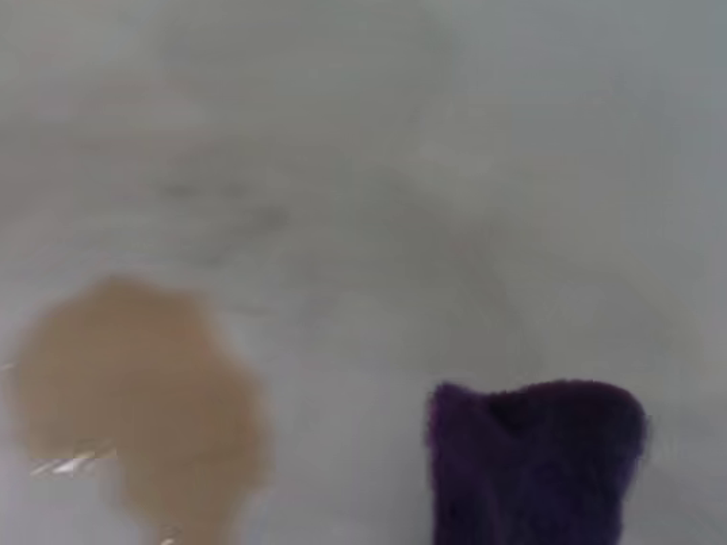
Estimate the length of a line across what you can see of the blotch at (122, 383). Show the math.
Actual span ≈ 8.5 cm
Edges: (33, 324), (263, 477)
Span in pixels = sqrt((263 - 33)^2 + (477 - 324)^2) = 276 px
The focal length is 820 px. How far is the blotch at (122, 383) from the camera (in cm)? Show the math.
Depth = focal length * actual span / span in pixels = 820 * 8.5 / 276 = 25.3 cm
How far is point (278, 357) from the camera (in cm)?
25.1
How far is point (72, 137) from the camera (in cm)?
28.0
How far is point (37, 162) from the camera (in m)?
0.275
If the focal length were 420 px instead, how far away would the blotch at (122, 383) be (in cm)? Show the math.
Depth = focal length * actual span / span in pixels = 420 * 8.5 / 276 = 12.9 cm
